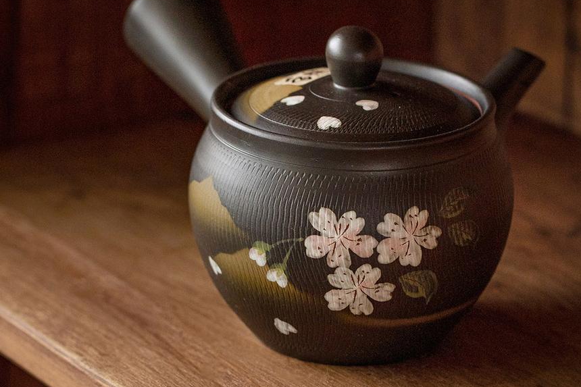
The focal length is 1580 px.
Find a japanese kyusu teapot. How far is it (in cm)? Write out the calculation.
Pixel: (337, 179)
Endpoints: (134, 4), (475, 298)
Size in the image = √((475 - 134)² + (298 - 4)²) = 450 px
Real size ≈ 14.2 cm
Distance from the camera = focal length · real size / size in the image = 1580 · 14.2 / 450 = 49.9 cm
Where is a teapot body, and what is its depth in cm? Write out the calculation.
Pixel: (350, 244)
Endpoints: (196, 242), (502, 247)
Size in the image = √((502 - 196)² + (247 - 242)²) = 306 px
Real size ≈ 9.5 cm
Distance from the camera = focal length · real size / size in the image = 1580 · 9.5 / 306 = 49.1 cm
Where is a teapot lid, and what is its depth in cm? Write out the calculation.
Pixel: (355, 97)
Endpoints: (236, 97), (481, 105)
Size in the image = √((481 - 236)² + (105 - 97)²) = 245 px
Real size ≈ 7.8 cm
Distance from the camera = focal length · real size / size in the image = 1580 · 7.8 / 245 = 50.3 cm
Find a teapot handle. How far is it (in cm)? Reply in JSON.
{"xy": [184, 38], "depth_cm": 55.4}
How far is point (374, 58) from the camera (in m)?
0.500
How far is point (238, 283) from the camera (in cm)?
50.4
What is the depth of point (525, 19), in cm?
77.3
